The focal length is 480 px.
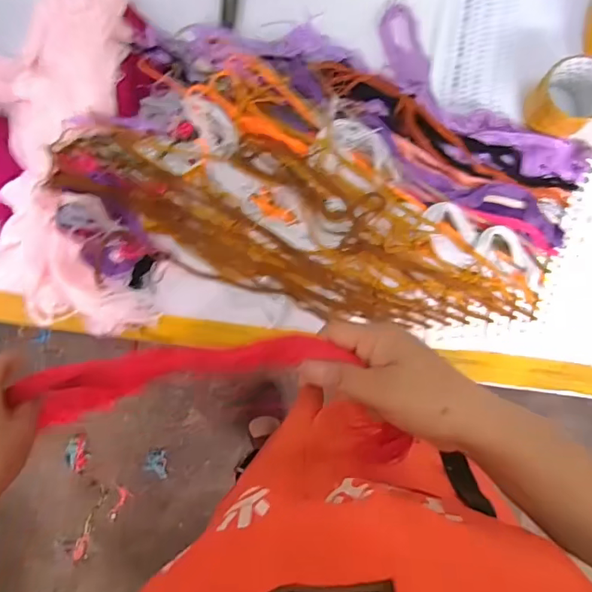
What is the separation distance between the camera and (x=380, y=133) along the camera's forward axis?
1.994 ft

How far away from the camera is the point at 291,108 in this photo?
24.58 inches

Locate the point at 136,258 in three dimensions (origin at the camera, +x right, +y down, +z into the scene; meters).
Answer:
(-0.224, -0.053, 0.673)

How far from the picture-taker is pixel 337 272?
65.0 cm

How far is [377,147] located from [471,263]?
19.8cm

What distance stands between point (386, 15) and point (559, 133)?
29.2 centimetres

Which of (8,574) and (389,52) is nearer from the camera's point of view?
(389,52)

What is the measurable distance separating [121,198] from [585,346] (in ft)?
2.149

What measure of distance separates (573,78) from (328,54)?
1.078ft

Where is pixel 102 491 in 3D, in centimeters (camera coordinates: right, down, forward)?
(-52.9, 53.3, 132.9)

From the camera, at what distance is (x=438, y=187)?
0.639 meters

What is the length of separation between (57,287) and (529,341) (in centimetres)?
64.8

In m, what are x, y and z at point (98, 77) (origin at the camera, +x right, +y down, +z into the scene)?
(-0.260, -0.287, 0.621)

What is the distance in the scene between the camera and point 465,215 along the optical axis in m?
0.620

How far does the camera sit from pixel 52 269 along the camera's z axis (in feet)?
2.106

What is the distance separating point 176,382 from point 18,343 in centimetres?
44.5

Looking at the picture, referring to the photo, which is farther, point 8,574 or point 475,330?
point 8,574

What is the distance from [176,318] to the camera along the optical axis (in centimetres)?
67.7

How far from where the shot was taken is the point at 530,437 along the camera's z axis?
0.306 metres

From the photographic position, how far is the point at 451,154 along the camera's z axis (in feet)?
2.056

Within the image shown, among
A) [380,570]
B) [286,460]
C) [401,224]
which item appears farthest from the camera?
[401,224]

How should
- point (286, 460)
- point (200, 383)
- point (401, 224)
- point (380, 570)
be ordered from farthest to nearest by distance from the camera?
point (200, 383), point (401, 224), point (286, 460), point (380, 570)
